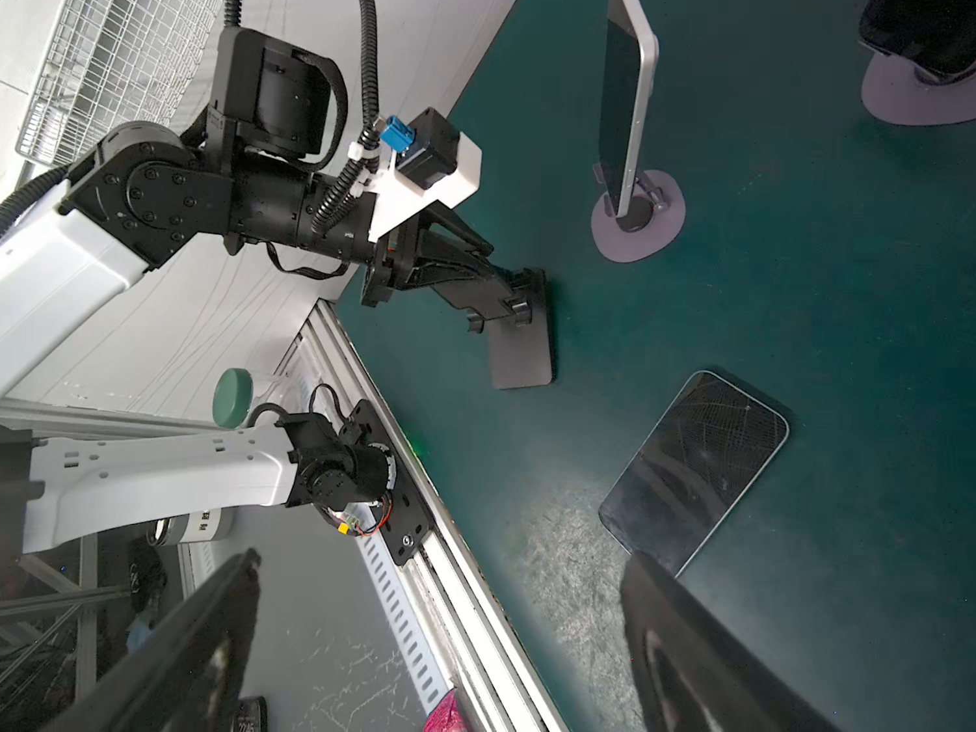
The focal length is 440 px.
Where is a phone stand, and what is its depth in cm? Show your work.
Location: (631, 237)
Edges: (593, 212), (685, 218)
Apparent span = √((685 - 593)² + (218 - 212)²) = 92 px
Physical span ≈ 8.3 cm
Distance = focal length × physical span / apparent span = 440 × 8.3 / 92 = 39.7 cm
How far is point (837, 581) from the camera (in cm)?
27.4
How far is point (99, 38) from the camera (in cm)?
43.2
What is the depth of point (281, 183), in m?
0.307
